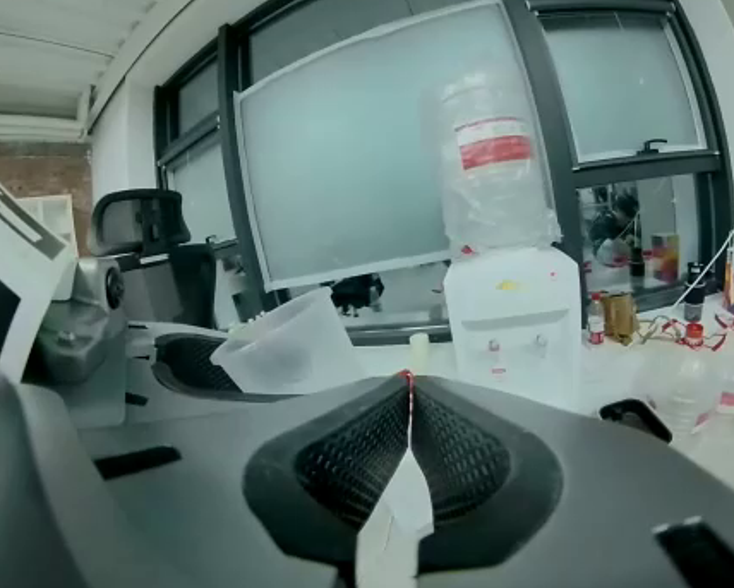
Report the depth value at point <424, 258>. approx. 1166 mm
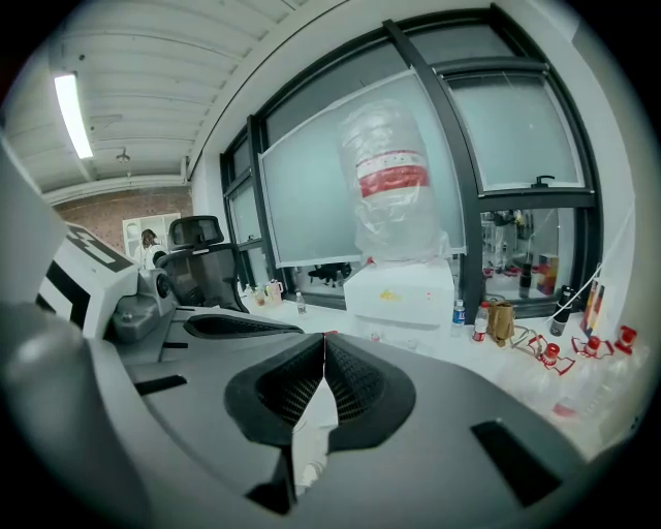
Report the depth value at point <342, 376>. approx. 83 mm
